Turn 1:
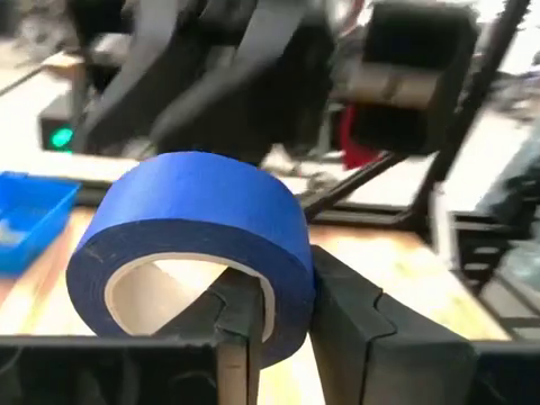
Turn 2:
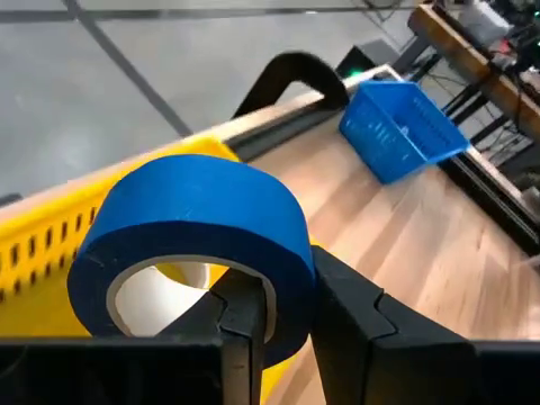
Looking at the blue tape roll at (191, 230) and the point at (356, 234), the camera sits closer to the blue tape roll at (191, 230).
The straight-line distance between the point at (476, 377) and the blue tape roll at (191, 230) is 5.4 cm.
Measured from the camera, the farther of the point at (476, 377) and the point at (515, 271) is the point at (515, 271).
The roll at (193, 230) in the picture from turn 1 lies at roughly 7.0 cm from the camera.
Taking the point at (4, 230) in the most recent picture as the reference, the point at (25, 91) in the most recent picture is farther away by 114.2 cm.
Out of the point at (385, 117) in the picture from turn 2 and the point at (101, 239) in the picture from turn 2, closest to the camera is the point at (101, 239) in the picture from turn 2.
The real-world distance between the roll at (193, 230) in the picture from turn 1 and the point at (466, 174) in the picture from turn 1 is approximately 327.2 cm.
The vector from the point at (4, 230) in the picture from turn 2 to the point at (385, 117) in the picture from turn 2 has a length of 34.5 cm.
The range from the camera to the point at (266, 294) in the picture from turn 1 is 8.1 cm.
